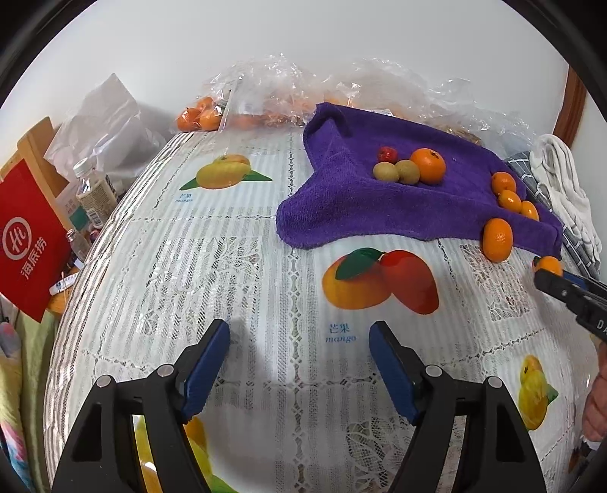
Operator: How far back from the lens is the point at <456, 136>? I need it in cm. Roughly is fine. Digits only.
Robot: 28
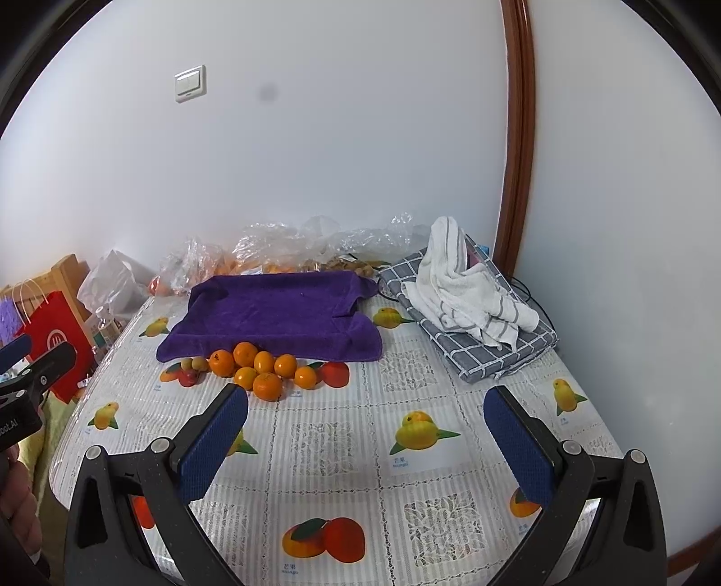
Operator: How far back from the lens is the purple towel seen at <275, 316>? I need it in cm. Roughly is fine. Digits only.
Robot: 50
